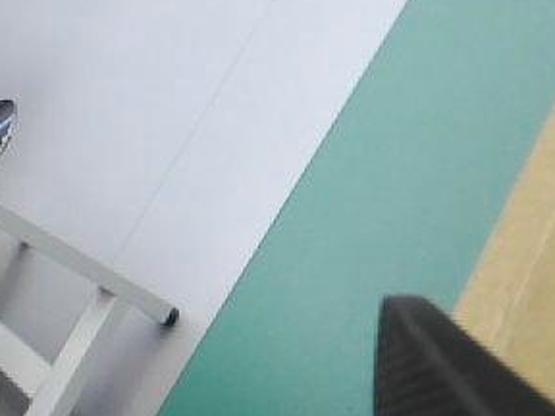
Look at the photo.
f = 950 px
[request] How far is the spot at pixel (453, 247) from the spot at pixel (189, 43)?
A: 17.3 feet
B: 8.0 feet
C: 1.7 feet
D: 3.7 feet
[reply] B
[request] The spot at pixel (172, 286) is how far from the spot at pixel (76, 122)?
A: 3.8 feet
B: 2.0 feet
C: 7.2 feet
[reply] A
[request] What depth does the camera see the spot at pixel (189, 43) at?
A: 2.3 feet
B: 3.7 feet
C: 9.9 feet
D: 6.0 feet
[reply] C
[request] Tell me if the spot at pixel (31, 168) is beyond 8 feet from the camera.
A: Yes
B: No
[reply] A
[request] camera-to-spot at pixel (81, 243) minus camera-to-spot at pixel (172, 286)?
A: 2.8 feet
B: 1.0 feet
C: 1.7 feet
D: 4.6 feet
[reply] C
[request] Quick check: how far is the spot at pixel (81, 243) from the spot at pixel (345, 314)?
A: 4.5 feet
B: 12.7 feet
C: 7.6 feet
[reply] C
[request] Let me know the depth of the spot at pixel (453, 247).
A: 1.3 feet
B: 0.5 feet
C: 2.2 feet
D: 0.8 feet
[reply] C
